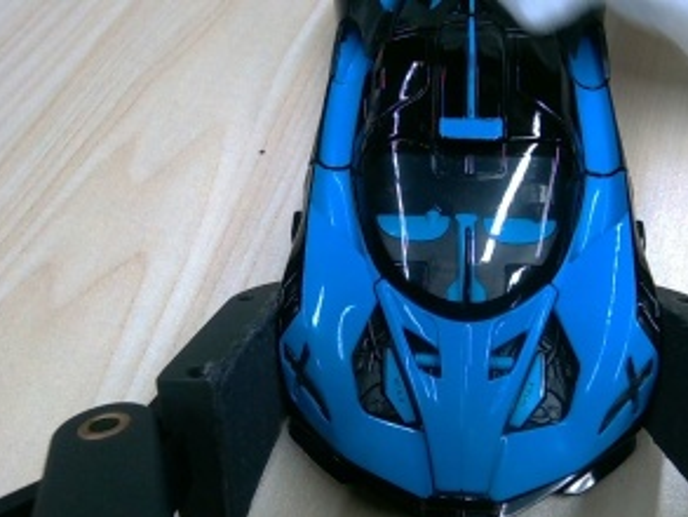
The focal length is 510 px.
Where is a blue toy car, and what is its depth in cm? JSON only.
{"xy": [470, 309], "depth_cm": 8.1}
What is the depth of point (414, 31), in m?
0.097
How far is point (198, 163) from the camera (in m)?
0.136
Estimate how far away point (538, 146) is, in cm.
8.8
